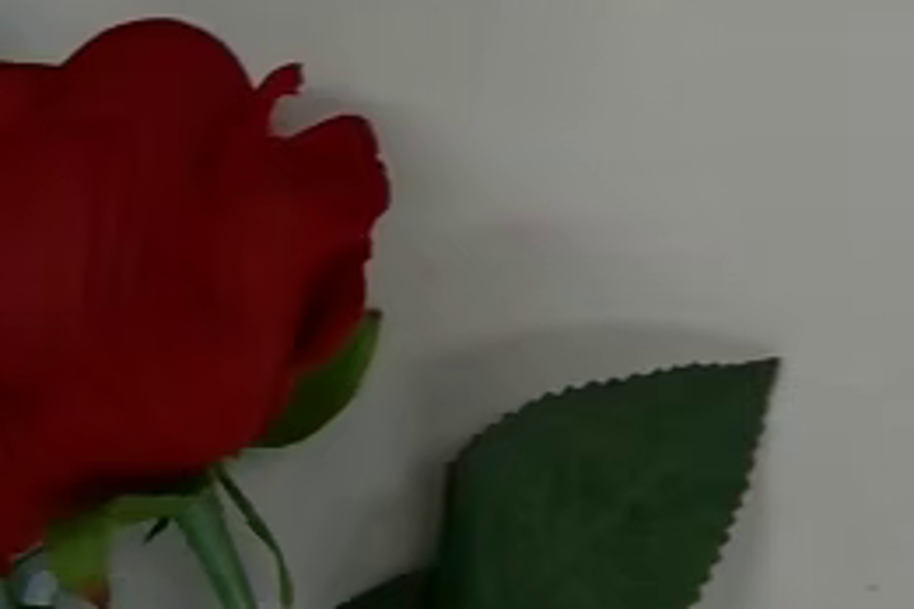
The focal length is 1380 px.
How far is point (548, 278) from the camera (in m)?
0.22
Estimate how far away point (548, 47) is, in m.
0.21
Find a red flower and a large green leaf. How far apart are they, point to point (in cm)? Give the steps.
Red flower: at (131, 257), depth ≈ 17.6 cm
Large green leaf: at (565, 551), depth ≈ 21.6 cm
Difference across the image ≈ 7.1 cm
Depth difference = 21.6 - 17.6 = 4.0 cm
Straight-line distance = √(difference across the image² + depth difference²) = √(7.1² + 4.0²) = 8.1 cm
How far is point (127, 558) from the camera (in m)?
0.26
